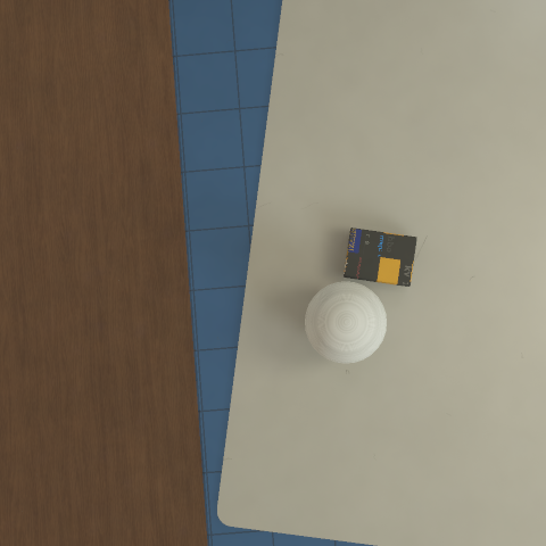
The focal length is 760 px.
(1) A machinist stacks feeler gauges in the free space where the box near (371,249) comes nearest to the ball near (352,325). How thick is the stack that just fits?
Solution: 0.8 cm
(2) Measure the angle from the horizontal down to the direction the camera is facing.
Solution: 85 deg
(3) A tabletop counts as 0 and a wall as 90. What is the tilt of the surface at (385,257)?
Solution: 0 deg
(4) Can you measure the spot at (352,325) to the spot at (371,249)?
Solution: 8.2 cm
